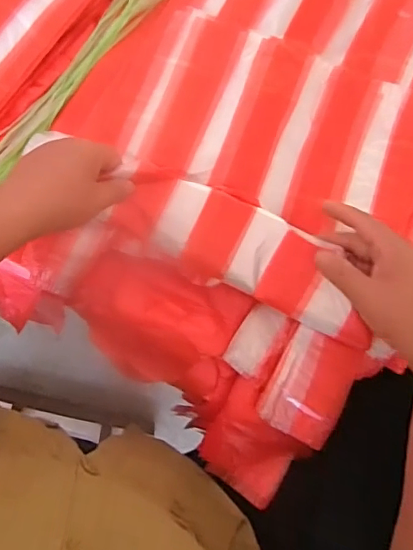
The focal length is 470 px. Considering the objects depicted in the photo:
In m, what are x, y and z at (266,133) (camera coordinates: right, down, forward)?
(0.060, -0.147, 0.474)

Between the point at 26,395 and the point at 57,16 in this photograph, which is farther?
the point at 26,395

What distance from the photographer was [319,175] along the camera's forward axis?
494mm

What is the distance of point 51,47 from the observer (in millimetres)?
451

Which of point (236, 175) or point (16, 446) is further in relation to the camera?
point (236, 175)

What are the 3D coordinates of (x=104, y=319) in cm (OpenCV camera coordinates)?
(-10.3, 3.9, 47.7)

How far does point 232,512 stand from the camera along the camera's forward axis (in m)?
0.486

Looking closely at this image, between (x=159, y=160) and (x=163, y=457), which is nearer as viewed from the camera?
(x=159, y=160)

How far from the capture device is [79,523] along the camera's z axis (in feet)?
1.129

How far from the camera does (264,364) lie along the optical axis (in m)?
0.507

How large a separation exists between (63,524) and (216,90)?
1.253 ft

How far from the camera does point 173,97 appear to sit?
456 millimetres

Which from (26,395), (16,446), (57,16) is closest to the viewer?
(16,446)

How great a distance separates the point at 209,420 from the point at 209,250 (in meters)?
0.163

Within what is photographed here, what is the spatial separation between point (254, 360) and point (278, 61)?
0.300m

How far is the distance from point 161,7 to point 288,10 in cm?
13.7

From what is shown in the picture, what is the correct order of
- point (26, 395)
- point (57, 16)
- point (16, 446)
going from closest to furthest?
point (16, 446) < point (57, 16) < point (26, 395)

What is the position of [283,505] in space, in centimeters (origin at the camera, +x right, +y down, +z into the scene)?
(5.8, 18.9, 49.8)

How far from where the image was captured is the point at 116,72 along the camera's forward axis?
18.16 inches

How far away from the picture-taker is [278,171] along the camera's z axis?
48.4 cm

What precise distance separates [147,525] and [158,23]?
17.64 inches

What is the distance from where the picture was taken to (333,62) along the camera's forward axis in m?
0.487

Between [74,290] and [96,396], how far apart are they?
1.685 ft
